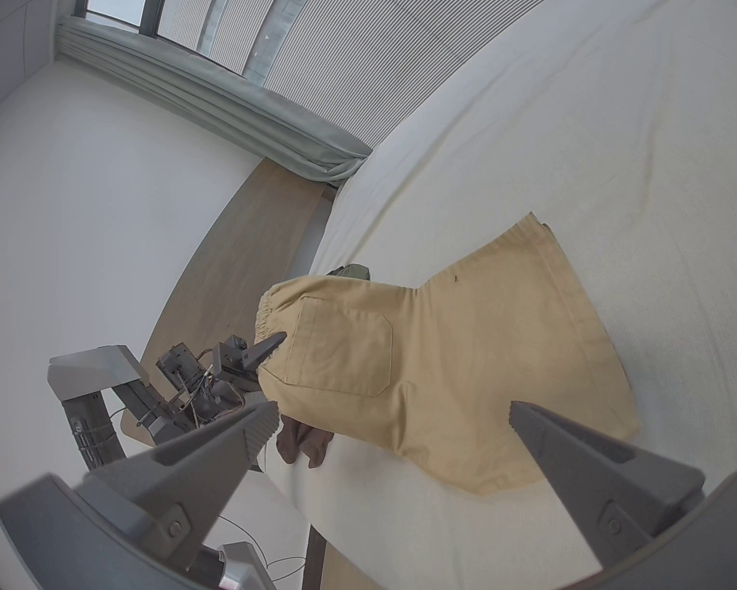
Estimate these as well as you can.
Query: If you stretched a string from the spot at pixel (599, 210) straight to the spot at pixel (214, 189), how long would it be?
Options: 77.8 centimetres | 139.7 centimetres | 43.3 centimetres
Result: 139.7 centimetres
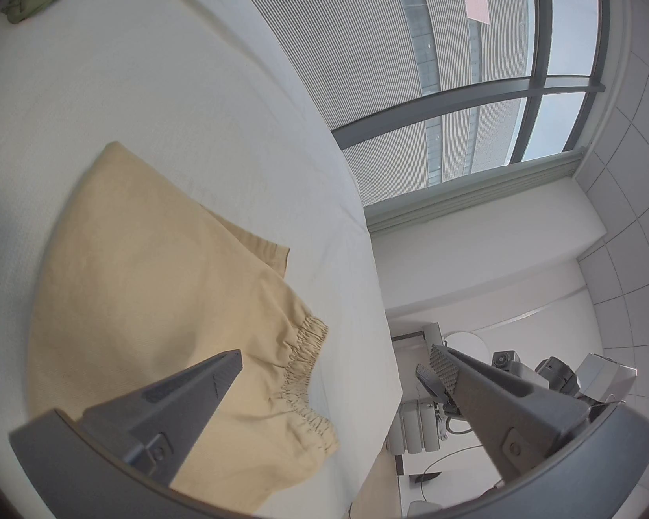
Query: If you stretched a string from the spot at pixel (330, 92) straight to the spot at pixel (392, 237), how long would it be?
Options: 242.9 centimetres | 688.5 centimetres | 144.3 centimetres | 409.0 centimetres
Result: 144.3 centimetres
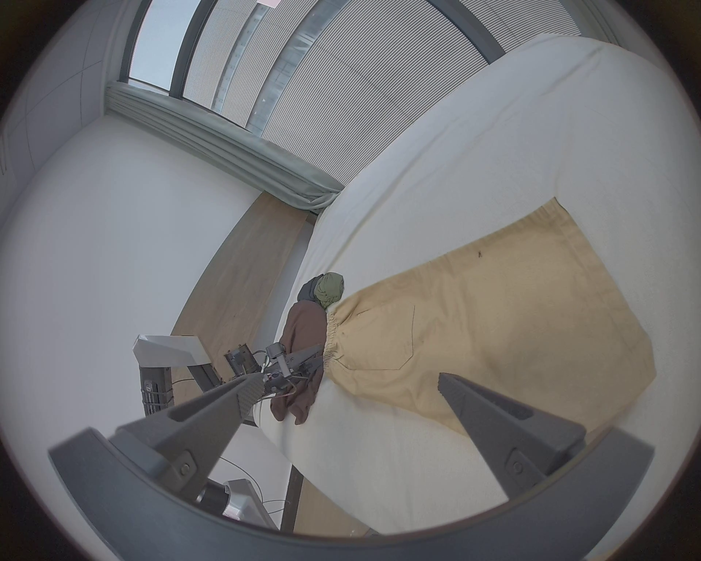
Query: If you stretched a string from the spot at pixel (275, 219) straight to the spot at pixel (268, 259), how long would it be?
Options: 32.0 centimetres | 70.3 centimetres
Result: 32.0 centimetres
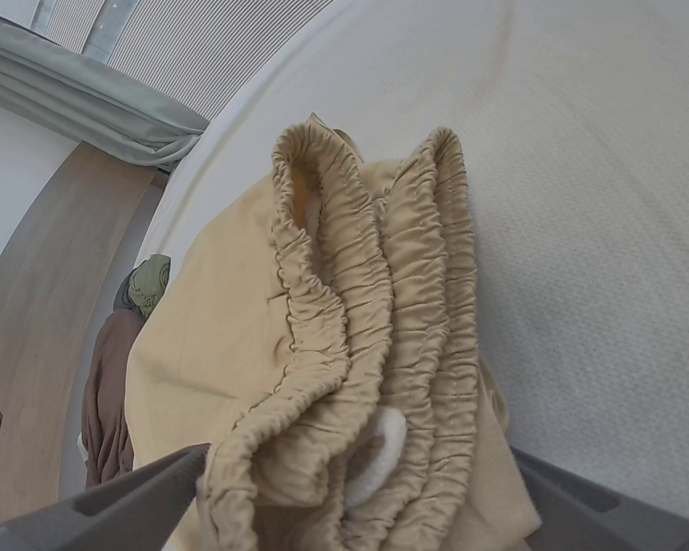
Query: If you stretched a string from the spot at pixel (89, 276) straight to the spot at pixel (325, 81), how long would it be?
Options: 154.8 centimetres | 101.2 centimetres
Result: 101.2 centimetres
